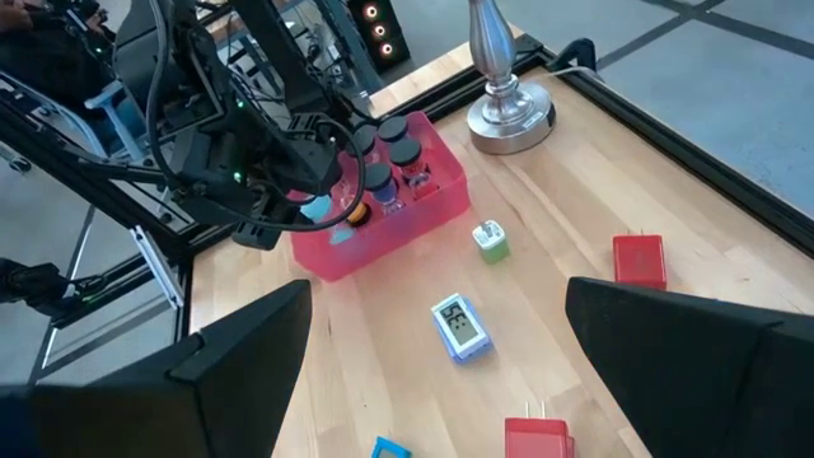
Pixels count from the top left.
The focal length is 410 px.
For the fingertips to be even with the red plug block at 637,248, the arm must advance 29.3 cm.
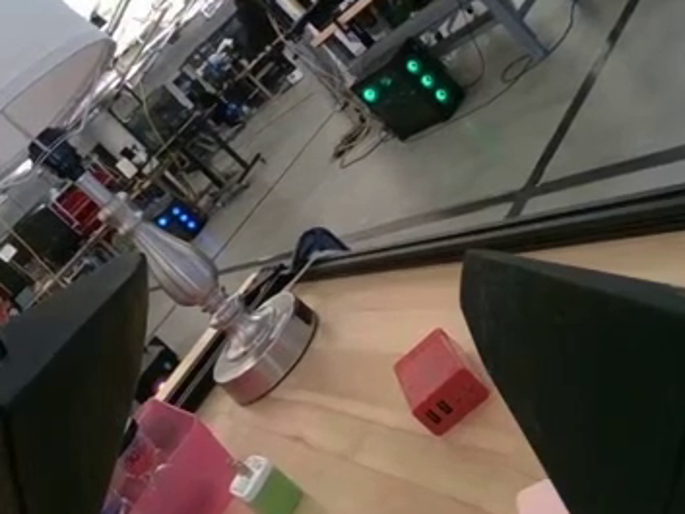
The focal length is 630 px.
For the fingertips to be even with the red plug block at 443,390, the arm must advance 22.5 cm.
